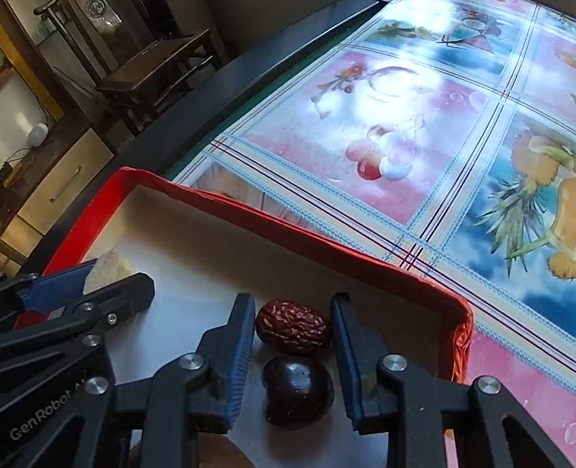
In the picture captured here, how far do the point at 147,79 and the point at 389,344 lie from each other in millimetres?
1152

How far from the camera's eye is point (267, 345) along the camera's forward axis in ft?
0.406

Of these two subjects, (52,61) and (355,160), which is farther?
(52,61)

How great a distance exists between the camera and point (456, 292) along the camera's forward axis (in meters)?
0.118

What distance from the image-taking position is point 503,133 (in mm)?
151

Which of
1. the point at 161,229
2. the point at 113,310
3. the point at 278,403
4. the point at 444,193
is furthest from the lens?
the point at 161,229

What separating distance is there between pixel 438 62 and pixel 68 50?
69.02 inches

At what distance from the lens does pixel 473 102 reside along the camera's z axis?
16.8 centimetres

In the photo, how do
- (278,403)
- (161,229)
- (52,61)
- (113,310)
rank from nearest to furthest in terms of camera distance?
(278,403)
(113,310)
(161,229)
(52,61)

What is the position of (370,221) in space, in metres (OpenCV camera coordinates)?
(0.039, -0.006, 0.146)

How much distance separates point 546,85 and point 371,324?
222 mm

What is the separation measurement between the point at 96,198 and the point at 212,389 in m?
0.145

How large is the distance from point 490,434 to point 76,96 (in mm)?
1905

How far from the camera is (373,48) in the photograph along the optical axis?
8.79 inches

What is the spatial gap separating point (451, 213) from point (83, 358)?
16.0 cm

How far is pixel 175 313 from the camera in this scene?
0.142m

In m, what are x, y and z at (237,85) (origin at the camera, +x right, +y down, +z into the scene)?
(-0.041, -0.118, 0.230)

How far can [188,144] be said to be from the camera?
21.0cm

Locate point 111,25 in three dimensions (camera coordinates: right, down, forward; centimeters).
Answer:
(-77.2, -89.6, 99.2)

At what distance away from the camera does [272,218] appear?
0.121m

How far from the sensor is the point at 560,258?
108mm

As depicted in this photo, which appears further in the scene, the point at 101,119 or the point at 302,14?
the point at 101,119
